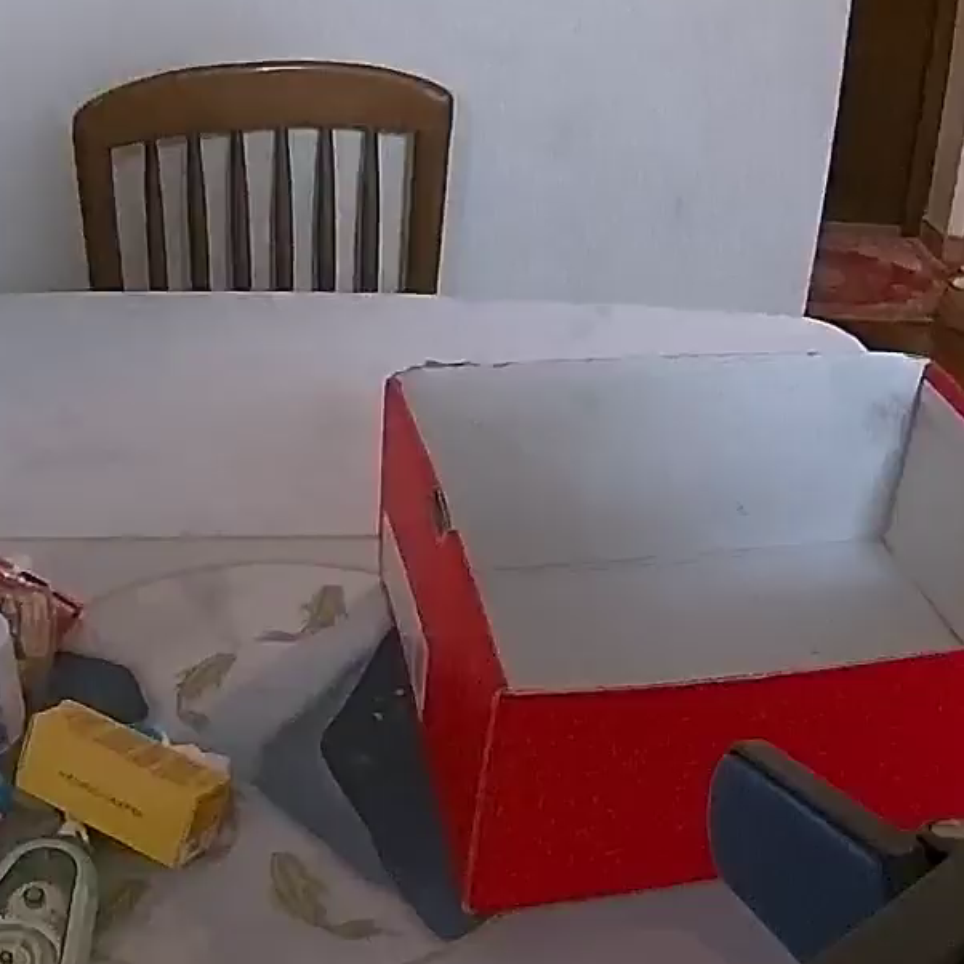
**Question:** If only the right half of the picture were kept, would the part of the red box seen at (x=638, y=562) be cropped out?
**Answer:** no

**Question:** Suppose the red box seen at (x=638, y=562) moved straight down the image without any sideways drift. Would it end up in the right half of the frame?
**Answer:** yes

